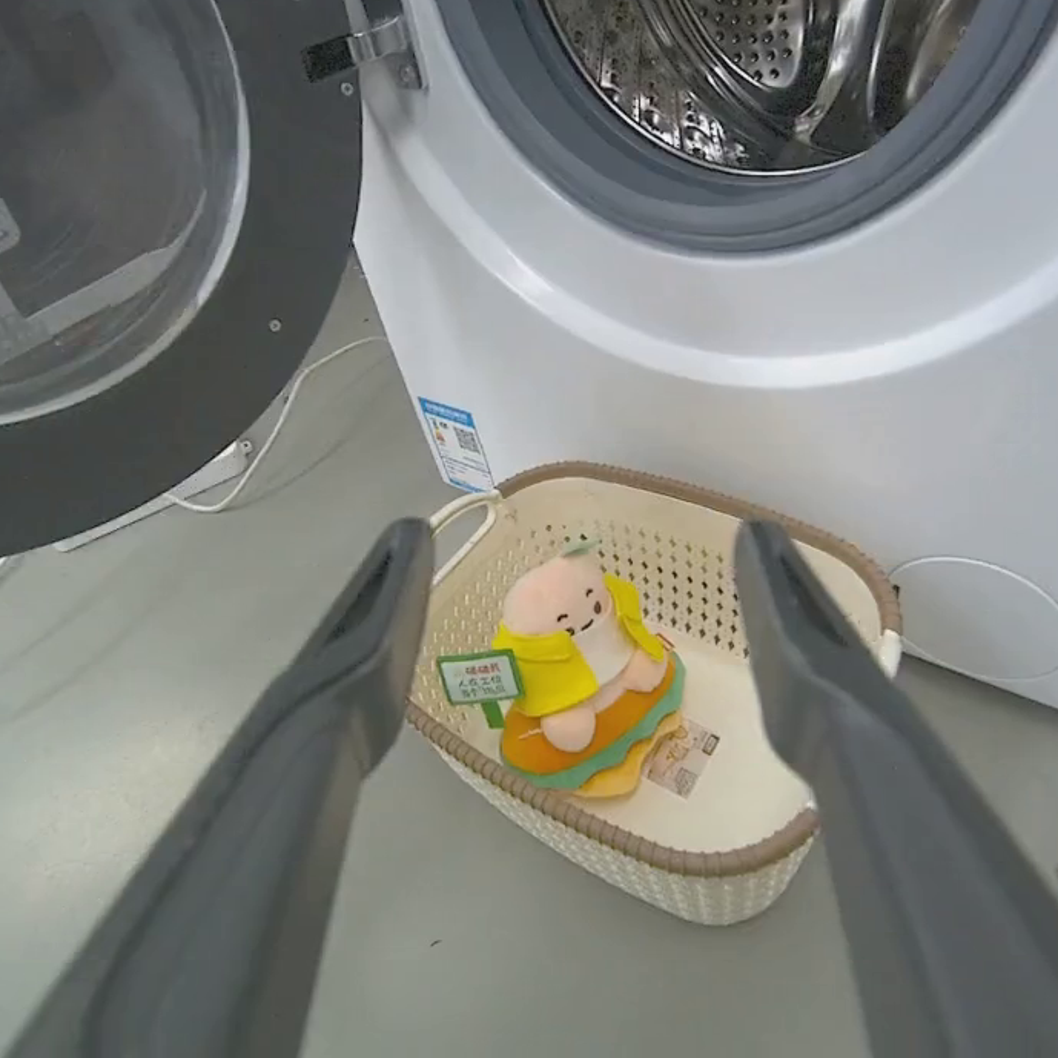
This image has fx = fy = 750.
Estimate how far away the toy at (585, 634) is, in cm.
50.2
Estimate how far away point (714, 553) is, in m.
0.537
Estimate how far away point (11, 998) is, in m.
0.500
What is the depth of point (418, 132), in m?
0.515
